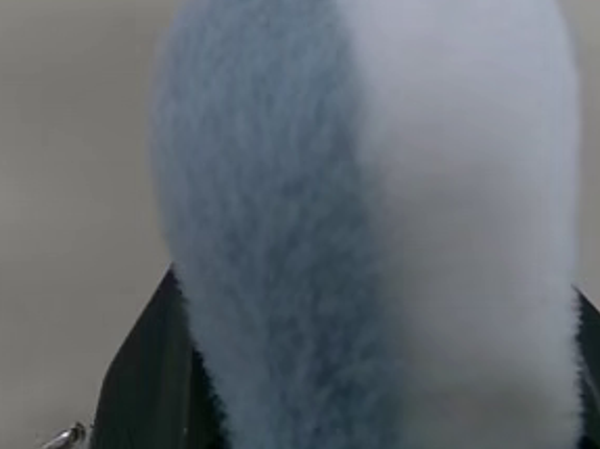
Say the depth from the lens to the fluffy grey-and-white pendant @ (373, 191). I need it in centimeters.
Approximately 5.8 cm.
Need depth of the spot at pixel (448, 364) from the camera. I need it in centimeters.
I'd say 6.0 cm.
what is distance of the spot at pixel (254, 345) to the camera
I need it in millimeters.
Roughly 62 mm.
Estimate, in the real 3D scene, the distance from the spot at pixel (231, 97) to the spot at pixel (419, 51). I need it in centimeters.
approx 1.4 cm
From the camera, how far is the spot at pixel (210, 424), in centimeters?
6.7 cm.
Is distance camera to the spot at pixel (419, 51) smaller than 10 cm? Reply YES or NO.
YES.
